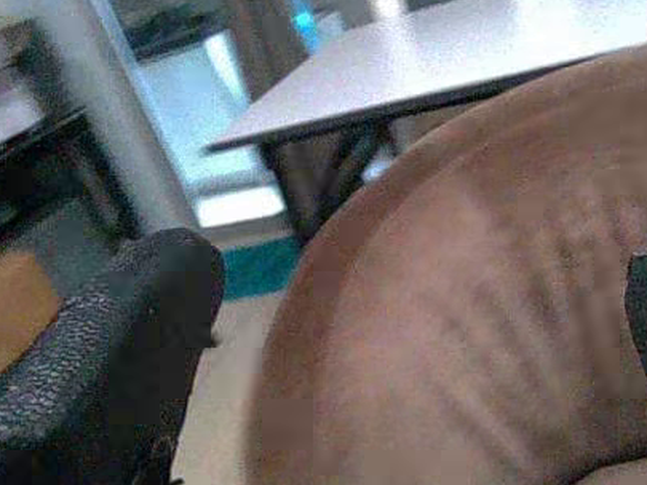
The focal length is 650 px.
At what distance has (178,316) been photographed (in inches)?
3.32

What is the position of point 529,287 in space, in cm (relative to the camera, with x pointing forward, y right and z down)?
(61.9, 19.9, 4.4)

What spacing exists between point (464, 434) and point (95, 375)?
1.849 ft

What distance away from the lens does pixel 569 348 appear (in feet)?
2.04

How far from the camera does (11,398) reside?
2.69 inches

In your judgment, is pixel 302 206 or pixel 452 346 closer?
pixel 452 346

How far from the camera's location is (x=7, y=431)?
6.7cm

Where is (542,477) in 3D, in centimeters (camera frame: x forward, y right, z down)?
(64.2, 21.8, 23.4)

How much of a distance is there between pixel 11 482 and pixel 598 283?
61.9 centimetres

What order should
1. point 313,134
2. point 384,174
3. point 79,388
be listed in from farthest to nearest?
1. point 313,134
2. point 384,174
3. point 79,388

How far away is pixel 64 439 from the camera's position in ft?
0.22

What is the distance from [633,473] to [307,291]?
0.38 m

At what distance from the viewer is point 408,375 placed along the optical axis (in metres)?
0.57

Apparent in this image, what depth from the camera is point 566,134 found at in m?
0.63

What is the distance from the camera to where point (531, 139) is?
63.8cm

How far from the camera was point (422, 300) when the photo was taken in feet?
1.96

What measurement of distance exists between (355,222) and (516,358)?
0.20 meters

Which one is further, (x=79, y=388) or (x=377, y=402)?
(x=377, y=402)

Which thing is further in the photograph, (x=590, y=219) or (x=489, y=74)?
(x=489, y=74)

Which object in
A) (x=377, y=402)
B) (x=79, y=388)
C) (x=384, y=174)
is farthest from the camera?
(x=384, y=174)

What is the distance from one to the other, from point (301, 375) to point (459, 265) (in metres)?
0.18

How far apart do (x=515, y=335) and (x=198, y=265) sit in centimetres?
56.6

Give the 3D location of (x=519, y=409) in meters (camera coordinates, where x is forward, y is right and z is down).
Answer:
(0.620, 0.189, 0.160)
